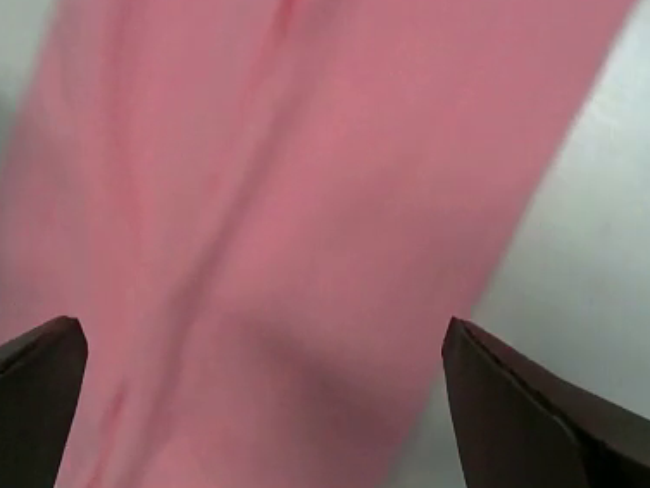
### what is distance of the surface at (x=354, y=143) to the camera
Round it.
25 centimetres.

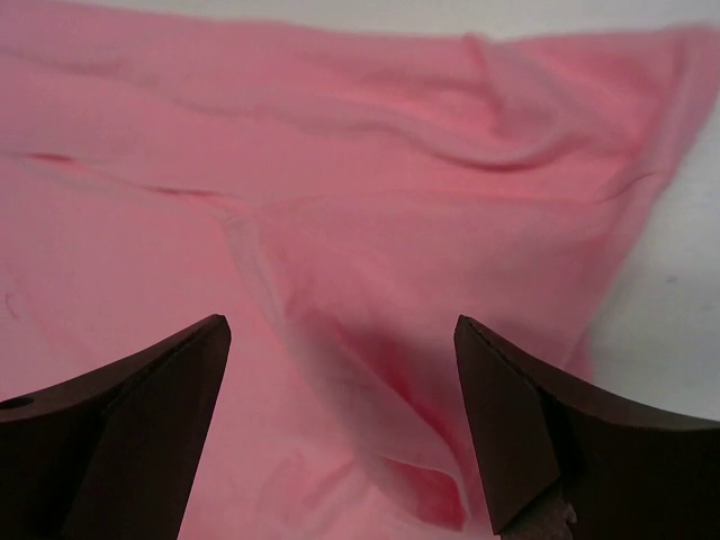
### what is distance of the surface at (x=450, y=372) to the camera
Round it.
21 centimetres.

